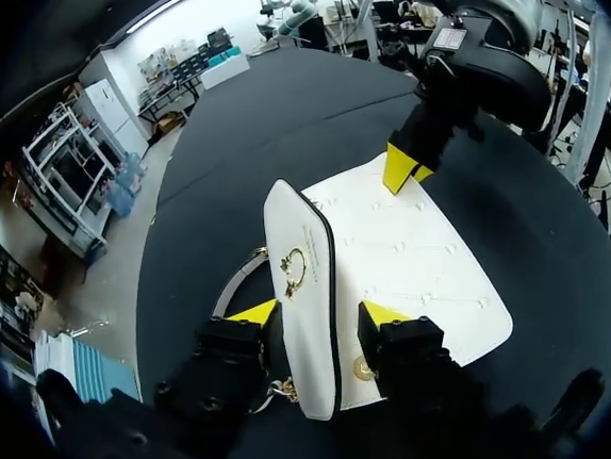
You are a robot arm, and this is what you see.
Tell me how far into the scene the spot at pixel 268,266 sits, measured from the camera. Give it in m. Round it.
0.25

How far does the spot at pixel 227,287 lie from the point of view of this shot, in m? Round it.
0.24

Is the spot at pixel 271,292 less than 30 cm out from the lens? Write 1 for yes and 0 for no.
1

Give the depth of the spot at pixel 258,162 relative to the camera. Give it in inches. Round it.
15

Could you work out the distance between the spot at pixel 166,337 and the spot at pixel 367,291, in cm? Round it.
26

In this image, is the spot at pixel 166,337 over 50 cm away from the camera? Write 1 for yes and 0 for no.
0

